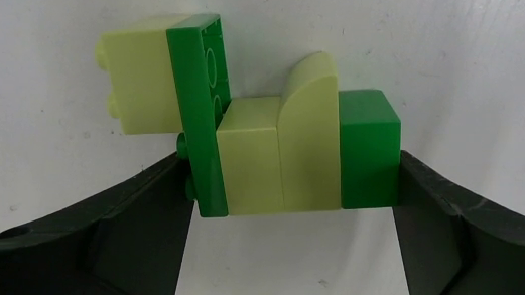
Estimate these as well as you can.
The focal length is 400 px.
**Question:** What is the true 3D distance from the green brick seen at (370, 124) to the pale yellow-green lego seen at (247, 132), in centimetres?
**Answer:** 3.8 centimetres.

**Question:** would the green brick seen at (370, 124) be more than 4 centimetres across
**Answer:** Nope.

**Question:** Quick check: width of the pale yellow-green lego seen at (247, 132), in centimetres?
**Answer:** 1.9 centimetres.

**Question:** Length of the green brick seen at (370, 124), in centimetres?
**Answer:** 4.3 centimetres.

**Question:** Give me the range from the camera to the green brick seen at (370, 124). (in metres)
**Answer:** 0.123 metres.

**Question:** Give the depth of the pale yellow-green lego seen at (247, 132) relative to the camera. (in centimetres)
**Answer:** 12.2 centimetres.

